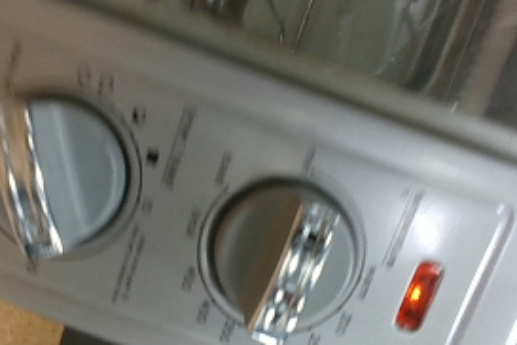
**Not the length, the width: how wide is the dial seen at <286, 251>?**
3.9cm.

